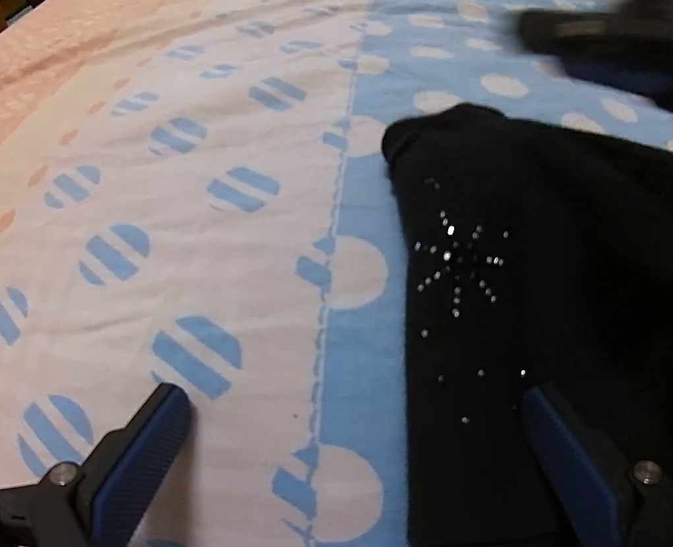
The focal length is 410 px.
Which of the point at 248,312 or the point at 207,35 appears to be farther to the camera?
the point at 207,35

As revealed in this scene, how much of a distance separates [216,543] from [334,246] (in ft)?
0.35

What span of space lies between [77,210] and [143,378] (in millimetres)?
92

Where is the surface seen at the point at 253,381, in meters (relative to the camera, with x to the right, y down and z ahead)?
(-0.025, 0.033, 0.118)

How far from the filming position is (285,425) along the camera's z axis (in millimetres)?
111

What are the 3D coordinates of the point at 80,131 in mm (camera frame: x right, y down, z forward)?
(-150, -83, 194)

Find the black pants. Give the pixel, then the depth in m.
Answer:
(550, 325), 0.115 m

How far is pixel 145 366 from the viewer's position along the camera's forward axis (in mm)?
118

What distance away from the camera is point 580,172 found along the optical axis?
0.449ft

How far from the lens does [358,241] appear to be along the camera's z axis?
147 millimetres

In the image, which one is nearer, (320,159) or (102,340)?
(102,340)

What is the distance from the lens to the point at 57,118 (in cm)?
20.4

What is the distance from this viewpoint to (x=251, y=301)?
13.3cm

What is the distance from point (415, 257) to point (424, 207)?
2.1cm

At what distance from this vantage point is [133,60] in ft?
0.81

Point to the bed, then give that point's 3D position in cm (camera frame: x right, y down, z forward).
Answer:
(233,219), at (-4.0, -2.1, 15.3)

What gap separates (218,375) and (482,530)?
0.09m

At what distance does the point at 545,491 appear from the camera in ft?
0.29

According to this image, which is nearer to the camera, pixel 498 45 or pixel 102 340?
pixel 102 340
